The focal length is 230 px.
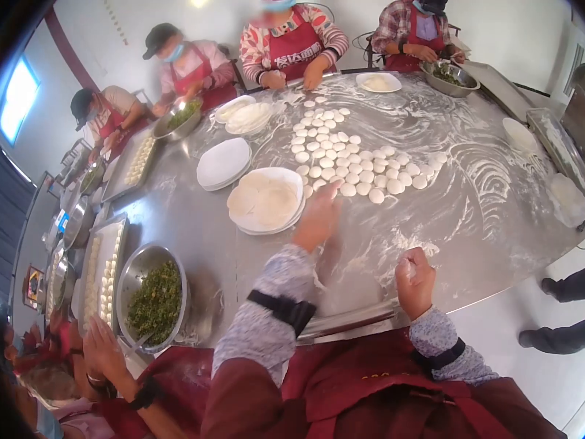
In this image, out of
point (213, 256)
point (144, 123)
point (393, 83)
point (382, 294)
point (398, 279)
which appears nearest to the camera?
point (398, 279)

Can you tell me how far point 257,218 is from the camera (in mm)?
498

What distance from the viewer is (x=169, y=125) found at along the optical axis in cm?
88.4

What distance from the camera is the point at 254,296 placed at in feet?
0.986

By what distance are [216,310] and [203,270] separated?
0.114m

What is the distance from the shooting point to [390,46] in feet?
2.305

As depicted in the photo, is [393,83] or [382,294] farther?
[393,83]

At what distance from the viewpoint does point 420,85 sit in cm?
66.6

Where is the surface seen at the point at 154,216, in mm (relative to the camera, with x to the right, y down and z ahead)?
(-473, -14, 665)

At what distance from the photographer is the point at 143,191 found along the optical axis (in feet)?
2.460

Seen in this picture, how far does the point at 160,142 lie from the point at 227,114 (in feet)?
1.188

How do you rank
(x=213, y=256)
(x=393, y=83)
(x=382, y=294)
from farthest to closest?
(x=393, y=83) > (x=213, y=256) > (x=382, y=294)

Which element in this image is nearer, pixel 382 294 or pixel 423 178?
pixel 382 294

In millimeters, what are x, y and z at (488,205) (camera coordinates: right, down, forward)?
(495, -43, 407)

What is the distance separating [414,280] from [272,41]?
1040 millimetres

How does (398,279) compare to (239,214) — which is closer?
(398,279)

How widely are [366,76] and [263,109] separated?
44.1cm

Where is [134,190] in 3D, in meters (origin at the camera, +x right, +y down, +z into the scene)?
(-0.670, -0.128, 0.766)

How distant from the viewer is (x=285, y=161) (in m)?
0.618

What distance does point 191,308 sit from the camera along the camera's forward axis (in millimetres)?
489

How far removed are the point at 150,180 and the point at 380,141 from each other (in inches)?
33.32

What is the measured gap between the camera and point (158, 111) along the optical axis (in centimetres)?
82.0

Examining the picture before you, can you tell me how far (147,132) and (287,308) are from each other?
118.5 cm
